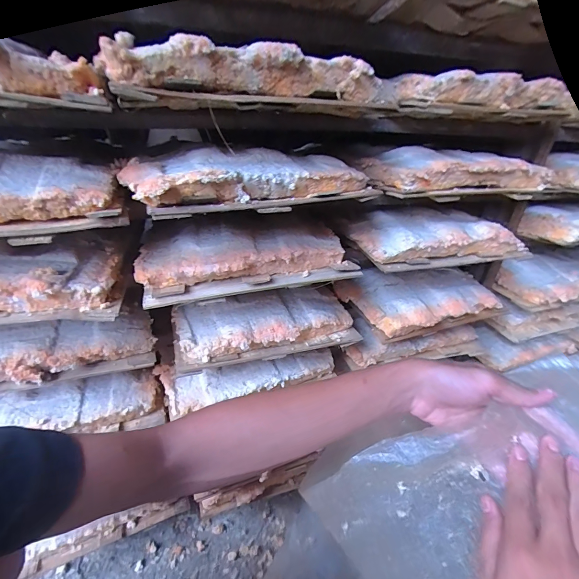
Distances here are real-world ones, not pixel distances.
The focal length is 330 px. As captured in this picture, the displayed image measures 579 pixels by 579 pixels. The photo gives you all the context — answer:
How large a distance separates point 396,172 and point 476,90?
0.098 metres

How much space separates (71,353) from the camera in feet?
1.072

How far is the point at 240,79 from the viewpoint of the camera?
9.24 inches

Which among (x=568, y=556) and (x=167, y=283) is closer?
(x=568, y=556)

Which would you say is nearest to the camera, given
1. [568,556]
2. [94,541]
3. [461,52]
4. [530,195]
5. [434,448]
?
[568,556]

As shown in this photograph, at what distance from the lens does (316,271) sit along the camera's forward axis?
1.181ft

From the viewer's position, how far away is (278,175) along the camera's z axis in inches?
11.17

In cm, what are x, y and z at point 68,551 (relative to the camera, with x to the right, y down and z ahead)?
(-30.2, 35.9, 44.6)

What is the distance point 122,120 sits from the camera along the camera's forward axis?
28.8 centimetres

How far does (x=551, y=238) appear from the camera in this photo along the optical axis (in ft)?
1.502

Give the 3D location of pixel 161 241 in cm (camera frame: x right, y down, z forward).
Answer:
(-14.3, -5.4, 36.4)

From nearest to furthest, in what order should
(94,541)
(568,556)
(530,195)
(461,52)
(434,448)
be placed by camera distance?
(568,556) < (434,448) < (461,52) < (530,195) < (94,541)

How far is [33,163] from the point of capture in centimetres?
27.0

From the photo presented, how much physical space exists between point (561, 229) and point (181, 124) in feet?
1.651

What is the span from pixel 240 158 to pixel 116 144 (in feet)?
0.443

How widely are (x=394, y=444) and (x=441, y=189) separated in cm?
26.7

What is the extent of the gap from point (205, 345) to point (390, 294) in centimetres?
26.5

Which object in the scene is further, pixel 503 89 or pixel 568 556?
pixel 503 89

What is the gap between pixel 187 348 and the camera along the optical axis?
360mm

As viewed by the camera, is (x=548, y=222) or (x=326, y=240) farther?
(x=548, y=222)

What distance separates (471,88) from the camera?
0.305 metres

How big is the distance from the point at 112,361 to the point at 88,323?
53 millimetres

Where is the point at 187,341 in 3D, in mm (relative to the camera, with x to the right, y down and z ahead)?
(-113, 57, 361)
